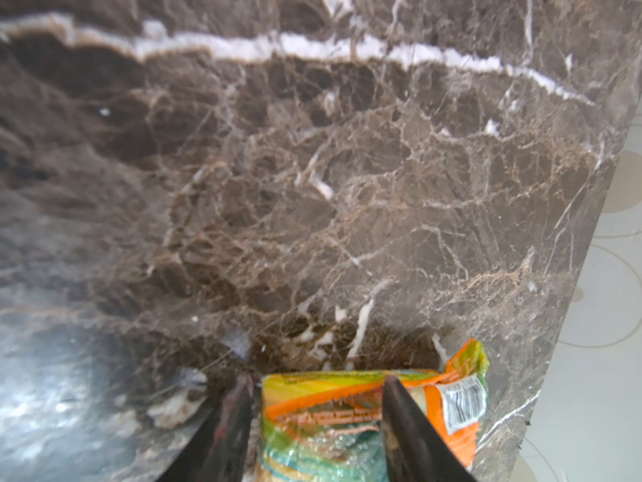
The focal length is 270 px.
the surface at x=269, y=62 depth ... 0.08 m
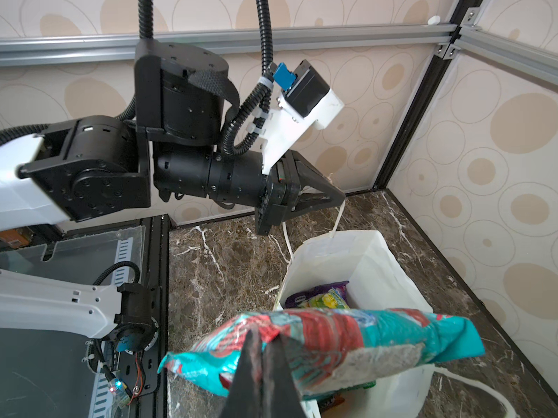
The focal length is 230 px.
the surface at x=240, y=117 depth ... 0.19 m
